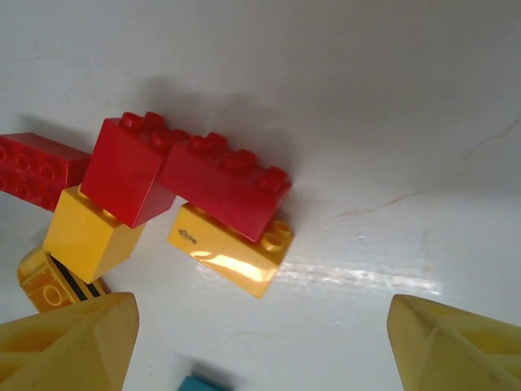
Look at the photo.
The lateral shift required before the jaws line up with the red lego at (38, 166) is 117 millimetres to the left.
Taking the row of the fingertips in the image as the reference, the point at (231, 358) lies below it.
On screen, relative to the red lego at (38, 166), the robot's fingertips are lower.
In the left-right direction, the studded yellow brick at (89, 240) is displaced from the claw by 83 millimetres to the left.
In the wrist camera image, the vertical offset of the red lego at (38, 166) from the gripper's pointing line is 12 millimetres up.
